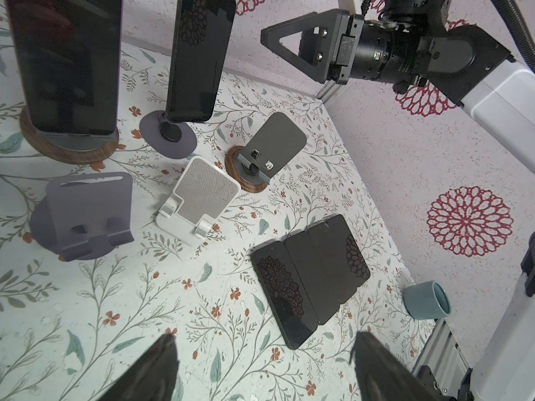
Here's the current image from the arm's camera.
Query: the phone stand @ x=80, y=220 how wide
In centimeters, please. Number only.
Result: 10.2
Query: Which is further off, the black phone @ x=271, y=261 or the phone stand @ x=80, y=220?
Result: black phone
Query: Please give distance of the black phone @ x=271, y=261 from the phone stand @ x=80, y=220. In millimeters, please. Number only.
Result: 253
